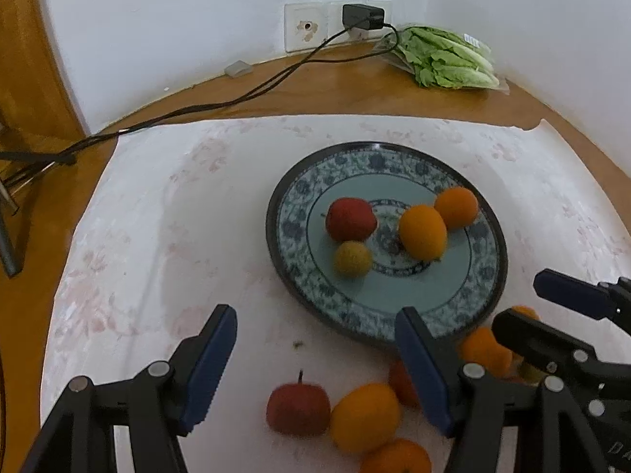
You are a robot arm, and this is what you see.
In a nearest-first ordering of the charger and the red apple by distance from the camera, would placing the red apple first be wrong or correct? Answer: correct
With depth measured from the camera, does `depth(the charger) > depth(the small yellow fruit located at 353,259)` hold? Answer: yes
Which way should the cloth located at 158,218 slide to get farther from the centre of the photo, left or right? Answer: left
